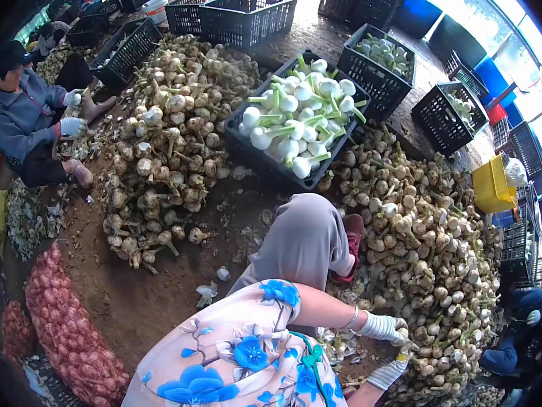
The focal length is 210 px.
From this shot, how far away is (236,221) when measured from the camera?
743 mm

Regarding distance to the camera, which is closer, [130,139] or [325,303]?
[325,303]

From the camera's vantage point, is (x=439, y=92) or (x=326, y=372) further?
(x=439, y=92)

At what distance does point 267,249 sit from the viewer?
36.5 centimetres

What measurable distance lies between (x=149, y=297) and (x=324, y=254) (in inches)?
27.25

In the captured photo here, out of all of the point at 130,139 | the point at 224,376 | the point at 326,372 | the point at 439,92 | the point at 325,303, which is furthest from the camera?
the point at 439,92

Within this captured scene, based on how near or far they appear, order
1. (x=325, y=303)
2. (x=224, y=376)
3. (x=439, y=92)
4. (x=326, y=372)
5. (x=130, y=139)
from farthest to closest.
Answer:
(x=439, y=92) > (x=130, y=139) > (x=325, y=303) > (x=326, y=372) > (x=224, y=376)

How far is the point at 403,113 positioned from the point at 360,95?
0.41 metres

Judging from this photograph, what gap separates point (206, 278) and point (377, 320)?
568mm

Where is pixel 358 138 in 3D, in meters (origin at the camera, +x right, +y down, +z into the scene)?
(0.416, -0.310, 0.892)

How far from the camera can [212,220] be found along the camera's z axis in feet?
2.40

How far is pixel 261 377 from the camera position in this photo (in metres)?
0.13

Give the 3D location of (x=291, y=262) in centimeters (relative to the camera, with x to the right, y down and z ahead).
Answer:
(3.4, 10.0, 34.1)

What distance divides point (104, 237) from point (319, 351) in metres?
0.92

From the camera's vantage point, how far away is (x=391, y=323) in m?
0.33

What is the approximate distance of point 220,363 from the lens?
117 mm

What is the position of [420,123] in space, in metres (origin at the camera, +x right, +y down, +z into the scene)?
(0.771, -0.416, 0.811)

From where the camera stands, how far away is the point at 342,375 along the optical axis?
2.018 feet

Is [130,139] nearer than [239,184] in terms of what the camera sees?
Yes

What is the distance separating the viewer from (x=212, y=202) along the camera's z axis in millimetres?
754

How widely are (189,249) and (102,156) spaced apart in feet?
2.27

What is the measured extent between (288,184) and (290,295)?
534mm

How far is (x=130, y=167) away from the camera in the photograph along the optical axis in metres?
0.57
